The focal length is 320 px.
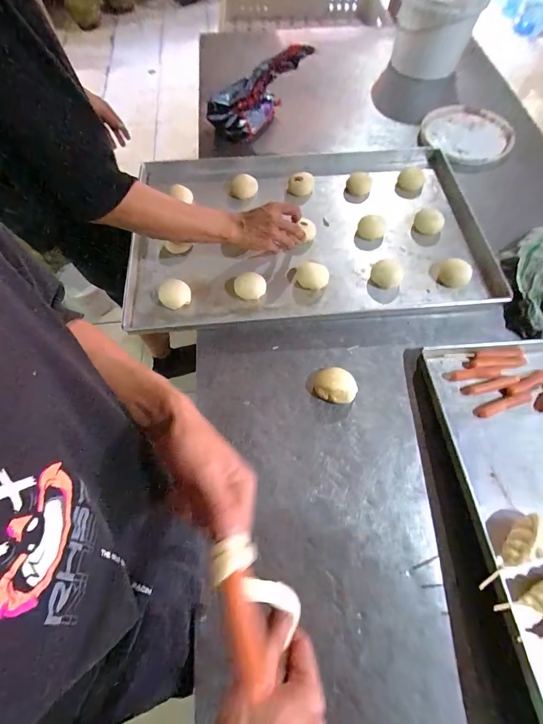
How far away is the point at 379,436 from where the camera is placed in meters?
0.530

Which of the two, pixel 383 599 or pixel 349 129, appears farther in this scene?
pixel 349 129

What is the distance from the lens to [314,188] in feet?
2.523

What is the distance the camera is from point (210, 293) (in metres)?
0.644

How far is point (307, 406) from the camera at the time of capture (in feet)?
1.796

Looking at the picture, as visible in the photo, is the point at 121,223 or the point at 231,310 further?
the point at 231,310

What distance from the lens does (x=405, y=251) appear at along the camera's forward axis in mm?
670

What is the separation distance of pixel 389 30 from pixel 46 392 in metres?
1.536

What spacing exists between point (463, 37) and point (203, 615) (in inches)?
58.84

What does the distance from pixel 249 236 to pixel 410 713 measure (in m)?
0.725

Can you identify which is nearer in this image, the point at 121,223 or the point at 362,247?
the point at 121,223

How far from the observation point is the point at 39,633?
0.613 feet

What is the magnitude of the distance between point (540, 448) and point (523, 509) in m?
0.109

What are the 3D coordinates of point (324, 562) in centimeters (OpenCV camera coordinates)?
(7.4, 28.2, 45.6)

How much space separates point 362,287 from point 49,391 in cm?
57.0

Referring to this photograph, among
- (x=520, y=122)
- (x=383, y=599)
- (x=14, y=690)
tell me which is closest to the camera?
(x=14, y=690)

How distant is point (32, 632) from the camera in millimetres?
182

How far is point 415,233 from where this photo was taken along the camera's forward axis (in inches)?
28.59

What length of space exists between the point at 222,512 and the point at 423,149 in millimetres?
904

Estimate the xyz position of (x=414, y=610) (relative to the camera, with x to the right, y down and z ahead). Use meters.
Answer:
(0.192, 0.333, 0.434)

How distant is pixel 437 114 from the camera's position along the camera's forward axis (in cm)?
86.8

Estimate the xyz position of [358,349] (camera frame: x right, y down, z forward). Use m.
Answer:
(0.159, -0.023, 0.592)

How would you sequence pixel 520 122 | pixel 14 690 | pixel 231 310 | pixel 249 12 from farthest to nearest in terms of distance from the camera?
pixel 249 12 > pixel 520 122 > pixel 231 310 > pixel 14 690
